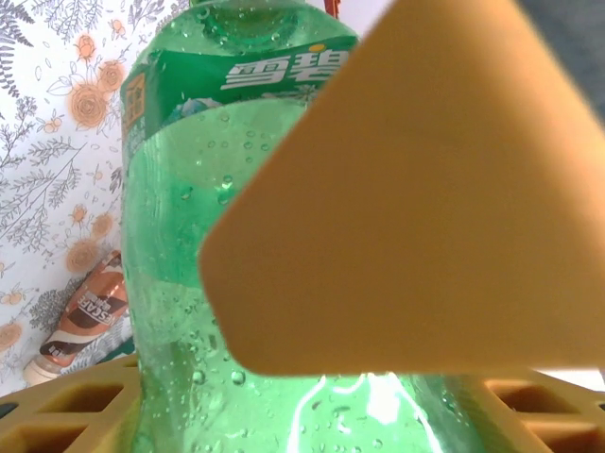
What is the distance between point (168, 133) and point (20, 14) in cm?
36.4

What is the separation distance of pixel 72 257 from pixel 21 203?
91 millimetres

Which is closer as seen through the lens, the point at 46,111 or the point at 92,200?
the point at 46,111

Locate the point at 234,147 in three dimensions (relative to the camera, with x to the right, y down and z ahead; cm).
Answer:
(-1.1, -1.2, 5.7)

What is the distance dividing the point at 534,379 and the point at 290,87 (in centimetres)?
7.1

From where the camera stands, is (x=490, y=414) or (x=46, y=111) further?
(x=46, y=111)

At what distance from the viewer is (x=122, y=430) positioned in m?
0.060

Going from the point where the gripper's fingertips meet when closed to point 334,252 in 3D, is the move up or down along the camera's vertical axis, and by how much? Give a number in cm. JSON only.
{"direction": "up", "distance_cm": 3.1}

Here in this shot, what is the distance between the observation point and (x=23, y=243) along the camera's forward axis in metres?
0.368

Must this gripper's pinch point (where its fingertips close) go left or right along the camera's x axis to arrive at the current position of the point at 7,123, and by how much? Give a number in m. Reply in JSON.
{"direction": "left", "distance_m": 0.259}

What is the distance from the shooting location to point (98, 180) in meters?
0.426

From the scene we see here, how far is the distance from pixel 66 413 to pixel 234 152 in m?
0.051

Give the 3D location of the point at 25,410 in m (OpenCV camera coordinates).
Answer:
(-0.046, 0.031, 0.062)

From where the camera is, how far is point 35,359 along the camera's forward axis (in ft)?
1.375

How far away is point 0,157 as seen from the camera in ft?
1.069

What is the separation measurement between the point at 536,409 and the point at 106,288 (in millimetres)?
456

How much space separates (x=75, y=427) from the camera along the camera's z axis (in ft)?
0.190

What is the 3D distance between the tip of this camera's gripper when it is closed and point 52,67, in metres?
0.386

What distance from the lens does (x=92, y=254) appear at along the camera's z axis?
17.69 inches

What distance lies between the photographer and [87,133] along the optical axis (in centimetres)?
39.4

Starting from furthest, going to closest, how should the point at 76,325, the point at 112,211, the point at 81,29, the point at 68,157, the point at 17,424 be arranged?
the point at 112,211
the point at 76,325
the point at 68,157
the point at 81,29
the point at 17,424

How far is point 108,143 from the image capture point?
42.3 centimetres

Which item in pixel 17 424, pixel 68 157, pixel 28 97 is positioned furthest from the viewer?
pixel 68 157

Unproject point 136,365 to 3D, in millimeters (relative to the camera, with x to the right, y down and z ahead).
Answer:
(-35, 29, 77)

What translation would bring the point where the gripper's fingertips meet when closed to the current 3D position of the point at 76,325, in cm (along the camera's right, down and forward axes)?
(-25.9, 7.9, 32.6)

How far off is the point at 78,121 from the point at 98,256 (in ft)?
0.548

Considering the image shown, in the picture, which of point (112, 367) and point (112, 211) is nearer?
point (112, 367)
